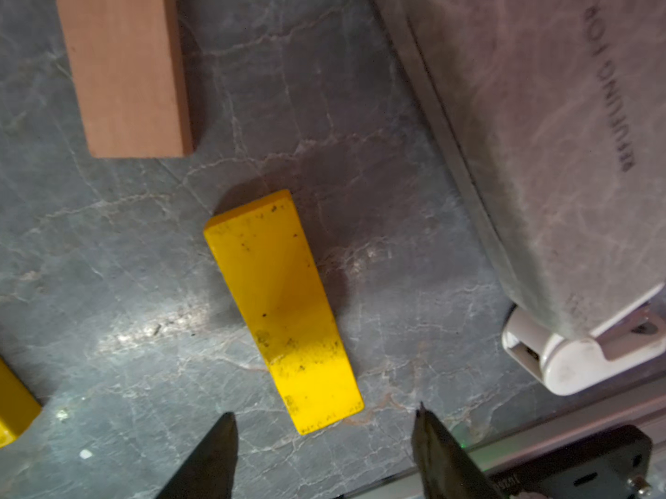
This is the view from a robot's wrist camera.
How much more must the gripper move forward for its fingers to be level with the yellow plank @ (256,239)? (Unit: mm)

30 mm

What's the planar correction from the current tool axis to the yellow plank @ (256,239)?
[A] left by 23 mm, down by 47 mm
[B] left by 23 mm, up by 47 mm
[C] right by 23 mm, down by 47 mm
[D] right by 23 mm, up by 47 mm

B

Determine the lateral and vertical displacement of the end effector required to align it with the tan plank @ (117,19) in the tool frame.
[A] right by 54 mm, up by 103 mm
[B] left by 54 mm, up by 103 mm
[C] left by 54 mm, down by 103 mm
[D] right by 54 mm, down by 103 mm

B

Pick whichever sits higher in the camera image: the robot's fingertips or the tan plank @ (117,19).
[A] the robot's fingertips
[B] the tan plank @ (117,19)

B

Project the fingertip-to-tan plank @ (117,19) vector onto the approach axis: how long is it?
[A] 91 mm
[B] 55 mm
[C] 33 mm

C

